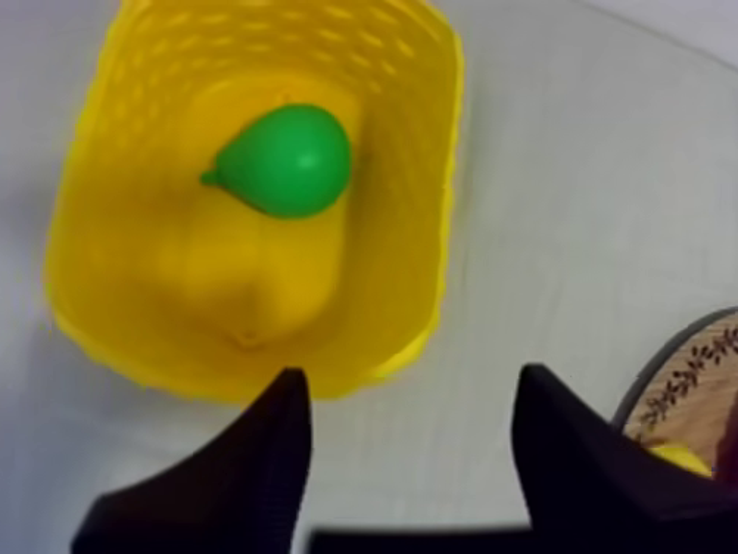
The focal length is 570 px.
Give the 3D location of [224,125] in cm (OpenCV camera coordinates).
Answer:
(-9.7, -10.0, 36.3)

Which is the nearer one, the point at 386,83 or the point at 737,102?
the point at 386,83

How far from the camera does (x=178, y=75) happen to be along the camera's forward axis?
1.093ft

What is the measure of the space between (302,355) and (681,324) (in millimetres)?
285

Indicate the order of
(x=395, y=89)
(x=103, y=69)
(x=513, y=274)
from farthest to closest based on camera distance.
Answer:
(x=513, y=274), (x=395, y=89), (x=103, y=69)

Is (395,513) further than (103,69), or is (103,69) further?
(395,513)

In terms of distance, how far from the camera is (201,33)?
31.8 cm

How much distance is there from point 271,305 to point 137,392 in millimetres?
109

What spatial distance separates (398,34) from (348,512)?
0.966 ft

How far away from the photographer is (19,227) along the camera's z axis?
0.35 m

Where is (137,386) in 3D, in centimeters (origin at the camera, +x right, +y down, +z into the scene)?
(-15.3, 7.1, 34.9)

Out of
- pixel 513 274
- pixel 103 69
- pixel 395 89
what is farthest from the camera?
pixel 513 274

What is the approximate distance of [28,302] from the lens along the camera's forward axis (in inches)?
13.72

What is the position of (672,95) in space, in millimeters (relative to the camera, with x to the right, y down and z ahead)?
(258, -158, 421)

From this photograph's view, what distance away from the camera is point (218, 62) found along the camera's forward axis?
0.35 meters

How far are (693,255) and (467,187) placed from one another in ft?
0.64

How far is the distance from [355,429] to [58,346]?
21.1 centimetres

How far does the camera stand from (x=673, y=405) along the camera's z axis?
0.37 meters

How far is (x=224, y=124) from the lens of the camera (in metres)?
0.36

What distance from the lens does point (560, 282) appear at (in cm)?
39.0

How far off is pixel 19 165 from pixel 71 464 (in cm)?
21.8

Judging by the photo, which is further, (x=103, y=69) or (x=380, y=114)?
(x=380, y=114)

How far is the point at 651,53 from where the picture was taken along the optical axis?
16.72 inches
